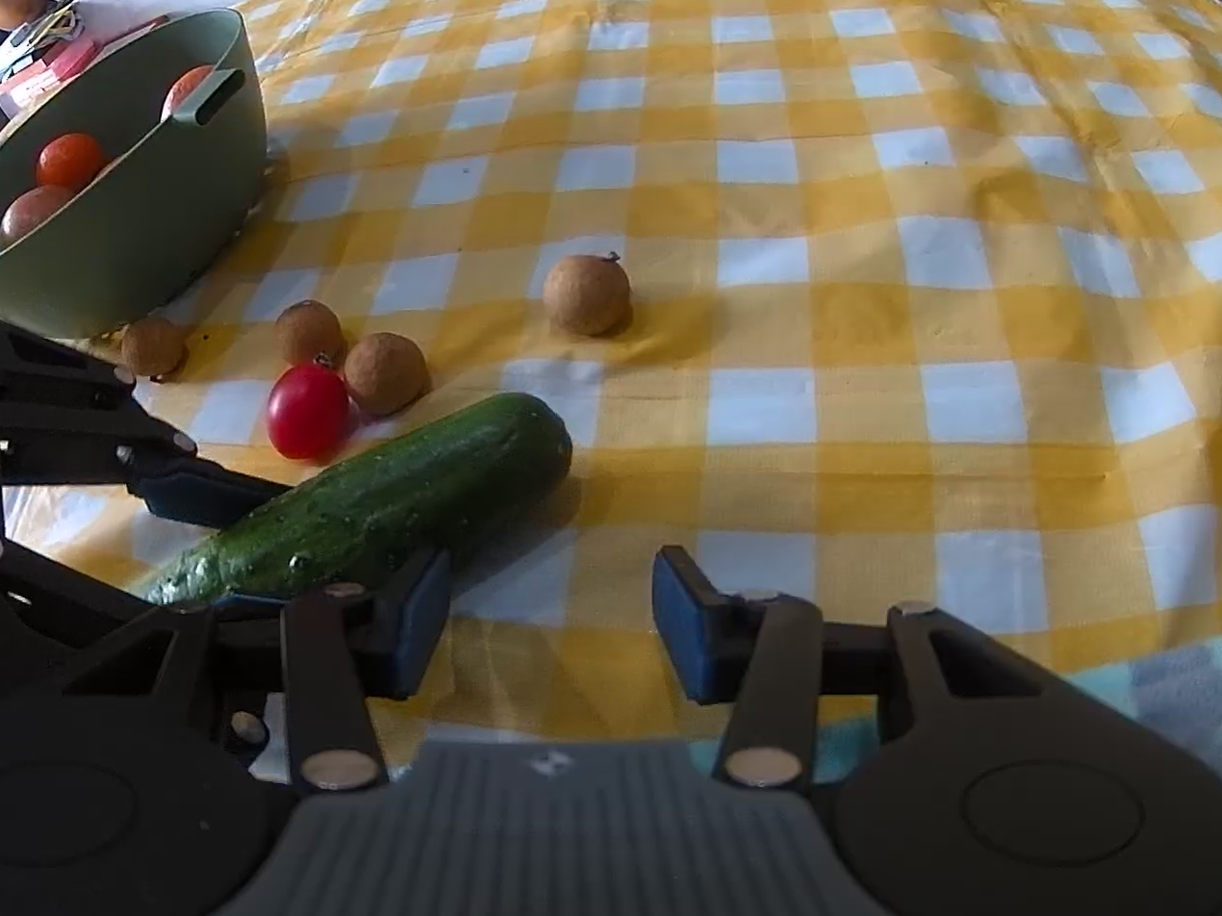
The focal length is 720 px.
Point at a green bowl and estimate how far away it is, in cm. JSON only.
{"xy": [176, 191], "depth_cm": 25.6}
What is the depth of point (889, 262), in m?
0.212
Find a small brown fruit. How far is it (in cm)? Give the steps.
Pixel: (384, 365)
Edge pixels: (349, 390), (422, 354)
Size in the image = sqrt((422 - 349)^2 + (390 - 354)^2) = 81 px
True size: about 2.5 cm
Depth = focal length * true size / size in the image = 720 * 2.5 / 81 = 22.2 cm
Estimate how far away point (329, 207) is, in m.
0.305
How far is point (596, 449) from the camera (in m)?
0.205
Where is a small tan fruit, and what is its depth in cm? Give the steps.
Pixel: (310, 330)
Edge pixels: (276, 332), (343, 332)
Size in the image = 343 - 276 = 67 px
True size: about 2.3 cm
Depth = focal length * true size / size in the image = 720 * 2.3 / 67 = 24.7 cm
